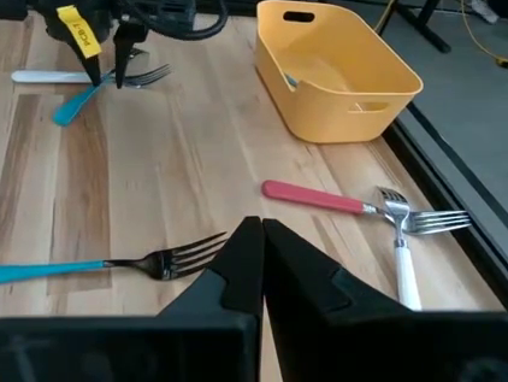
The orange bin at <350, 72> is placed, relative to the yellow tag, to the right in this shot.
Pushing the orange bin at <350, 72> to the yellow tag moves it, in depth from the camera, closer
